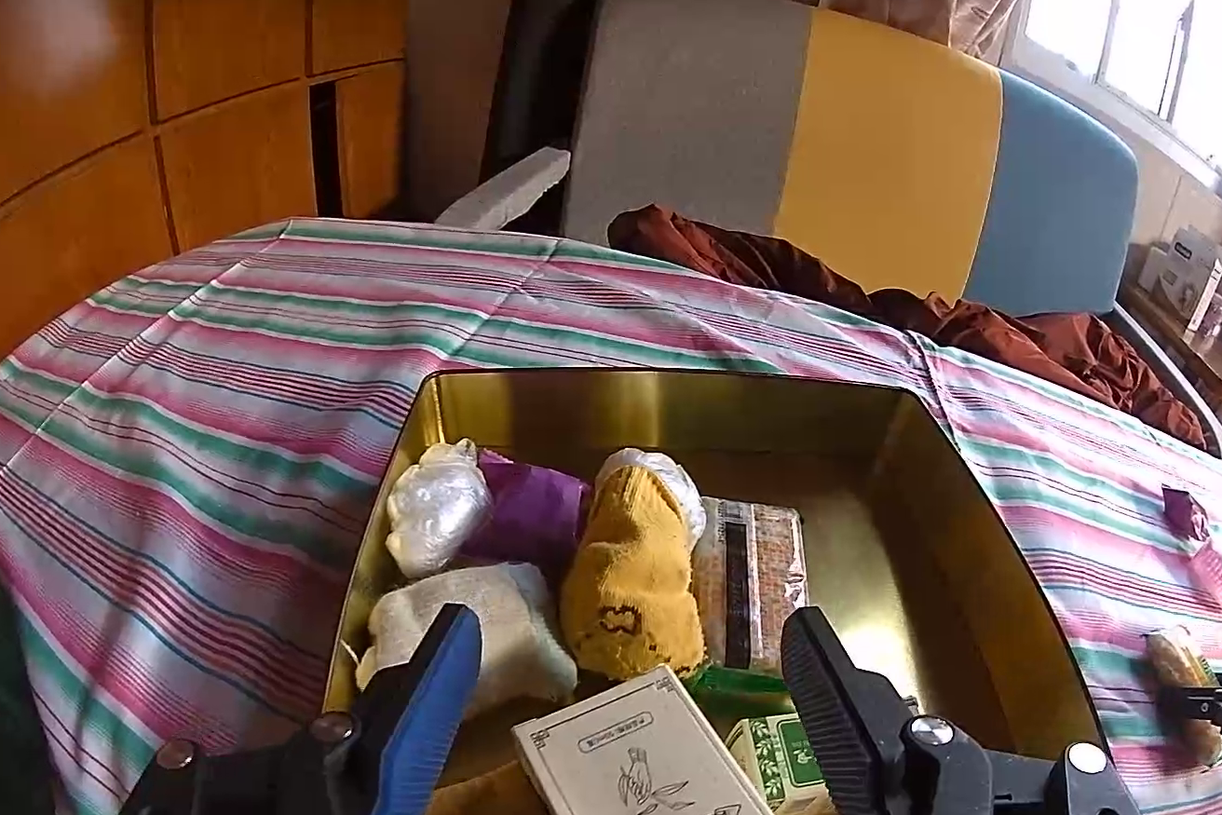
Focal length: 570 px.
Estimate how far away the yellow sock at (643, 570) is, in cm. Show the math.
Actual size ~ 4.5 cm
Edges: (563, 584), (690, 563)
Size in pixels = sqrt((690 - 563)**2 + (584 - 563)**2) = 129 px
Depth = focal length * actual size / size in pixels = 570 * 4.5 / 129 = 19.9 cm
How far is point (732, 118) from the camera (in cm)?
83.9
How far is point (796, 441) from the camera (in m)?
0.33
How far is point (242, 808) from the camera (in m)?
0.06
